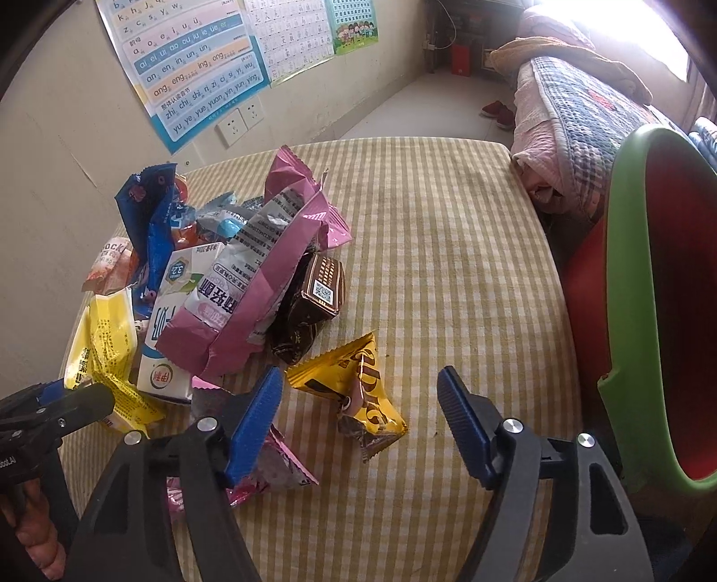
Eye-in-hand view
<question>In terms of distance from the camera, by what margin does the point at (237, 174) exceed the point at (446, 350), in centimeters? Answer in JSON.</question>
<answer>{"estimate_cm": 11.8}</answer>
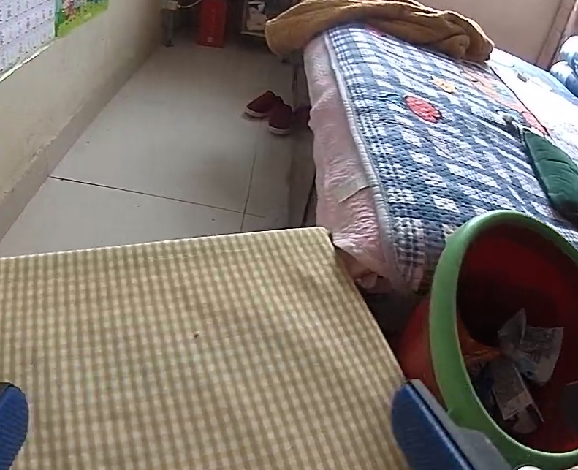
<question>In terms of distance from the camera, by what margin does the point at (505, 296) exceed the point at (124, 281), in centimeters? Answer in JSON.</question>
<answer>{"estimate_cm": 7.9}</answer>
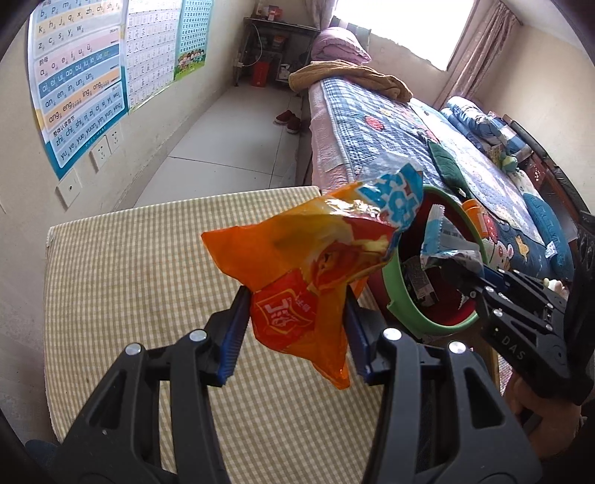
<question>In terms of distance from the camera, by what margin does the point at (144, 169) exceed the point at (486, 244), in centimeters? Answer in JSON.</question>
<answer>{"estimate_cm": 31.8}</answer>
